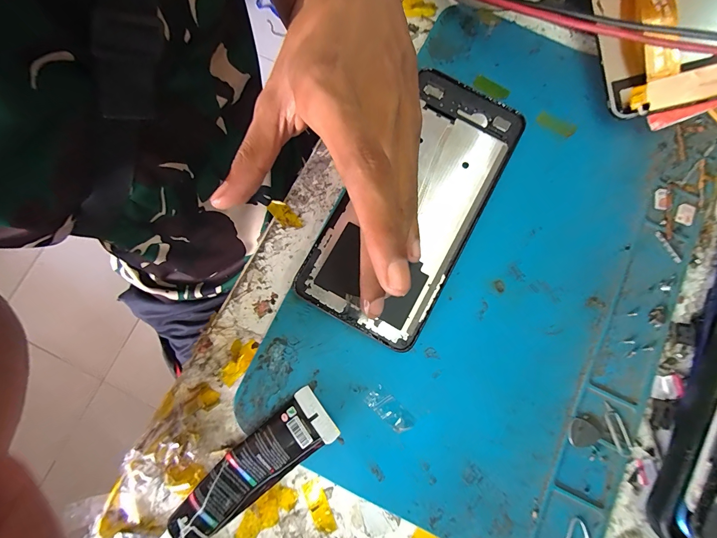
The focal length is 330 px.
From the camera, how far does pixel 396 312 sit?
0.181 meters

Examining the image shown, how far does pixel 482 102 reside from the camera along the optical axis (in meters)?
0.202

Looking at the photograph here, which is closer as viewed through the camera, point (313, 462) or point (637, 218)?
point (313, 462)

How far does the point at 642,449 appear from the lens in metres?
0.174

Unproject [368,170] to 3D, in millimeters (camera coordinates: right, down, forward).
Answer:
(3, -32, 109)

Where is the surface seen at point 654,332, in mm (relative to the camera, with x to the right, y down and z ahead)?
(165, 35, 184)

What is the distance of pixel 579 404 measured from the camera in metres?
0.177

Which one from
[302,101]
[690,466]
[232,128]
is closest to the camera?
[302,101]

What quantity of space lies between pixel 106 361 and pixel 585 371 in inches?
50.92

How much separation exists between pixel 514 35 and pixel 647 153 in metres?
0.113

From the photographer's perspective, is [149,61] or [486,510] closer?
[486,510]

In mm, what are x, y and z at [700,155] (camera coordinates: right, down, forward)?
(209, -69, 203)

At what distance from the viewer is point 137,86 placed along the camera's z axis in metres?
0.214

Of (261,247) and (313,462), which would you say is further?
(261,247)

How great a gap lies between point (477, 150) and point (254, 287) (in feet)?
0.504

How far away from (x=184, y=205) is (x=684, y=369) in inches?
15.14

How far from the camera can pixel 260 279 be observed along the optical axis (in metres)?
0.188

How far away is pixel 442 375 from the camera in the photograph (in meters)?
0.180

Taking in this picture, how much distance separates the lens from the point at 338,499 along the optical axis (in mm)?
169

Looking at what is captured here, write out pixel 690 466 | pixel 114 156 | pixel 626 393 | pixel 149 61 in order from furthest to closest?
pixel 114 156 → pixel 149 61 → pixel 626 393 → pixel 690 466

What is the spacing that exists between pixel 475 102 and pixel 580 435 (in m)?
0.197

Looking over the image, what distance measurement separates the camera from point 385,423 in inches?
6.86

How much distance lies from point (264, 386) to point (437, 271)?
0.113 m
